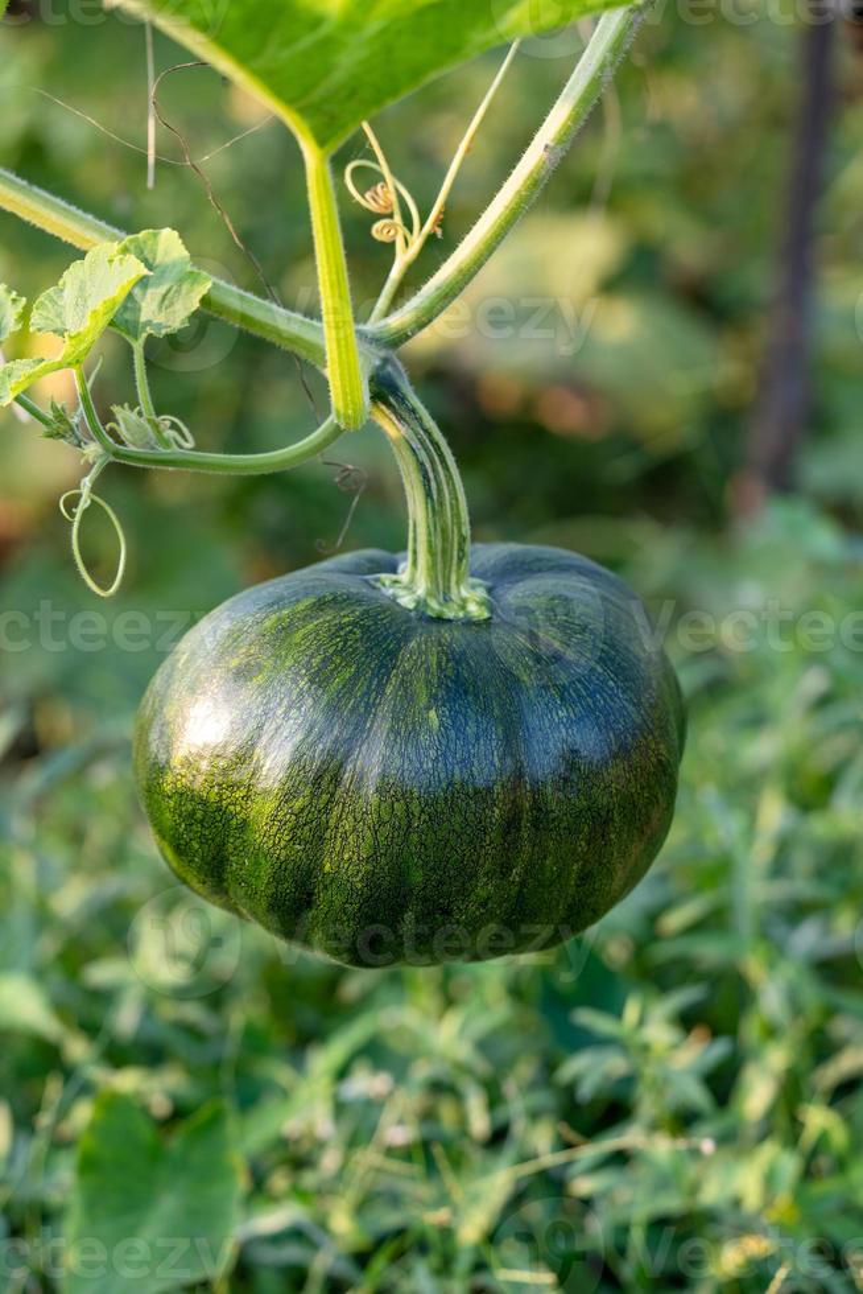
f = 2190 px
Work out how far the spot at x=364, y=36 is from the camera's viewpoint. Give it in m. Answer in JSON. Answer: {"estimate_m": 0.572}
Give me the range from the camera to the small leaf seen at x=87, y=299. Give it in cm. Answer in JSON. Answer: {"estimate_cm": 64.1}
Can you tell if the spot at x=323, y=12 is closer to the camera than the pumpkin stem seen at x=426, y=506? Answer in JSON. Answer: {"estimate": true}
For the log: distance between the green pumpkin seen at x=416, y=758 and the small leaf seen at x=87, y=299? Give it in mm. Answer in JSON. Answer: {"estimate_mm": 178}
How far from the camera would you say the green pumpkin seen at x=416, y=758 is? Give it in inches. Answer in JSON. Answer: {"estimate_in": 27.6}
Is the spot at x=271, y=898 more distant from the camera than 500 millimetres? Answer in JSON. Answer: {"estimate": true}
